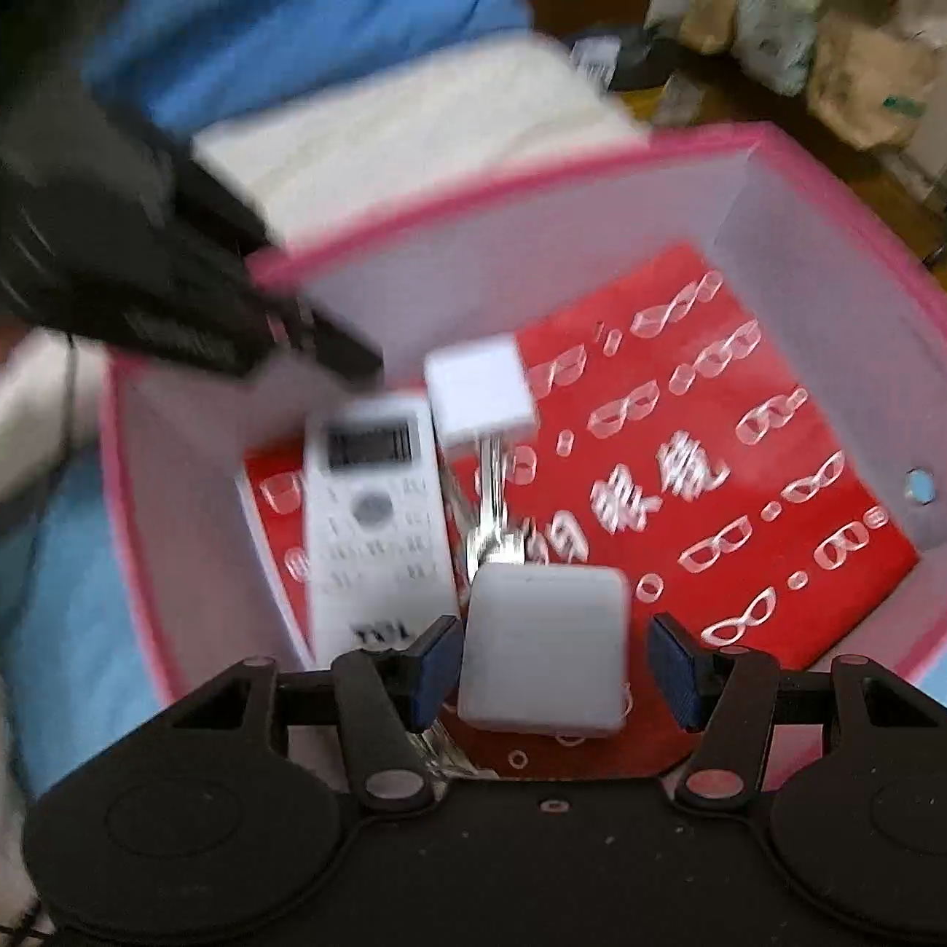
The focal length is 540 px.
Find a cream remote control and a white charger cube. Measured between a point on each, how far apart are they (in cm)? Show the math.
Cream remote control: at (380, 583), depth ~ 19.9 cm
White charger cube: at (546, 636), depth ~ 18.6 cm
Gap across the image ~ 6.5 cm
Depth gap = 19.9 - 18.6 = 1.3 cm
Distance = sqrt(gap across the image**2 + depth gap**2) = sqrt(6.5**2 + 1.3**2) = 6.6 cm
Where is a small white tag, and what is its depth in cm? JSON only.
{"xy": [595, 54], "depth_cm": 67.4}
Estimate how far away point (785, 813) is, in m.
0.049
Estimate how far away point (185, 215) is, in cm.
13.2
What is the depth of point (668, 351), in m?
0.272
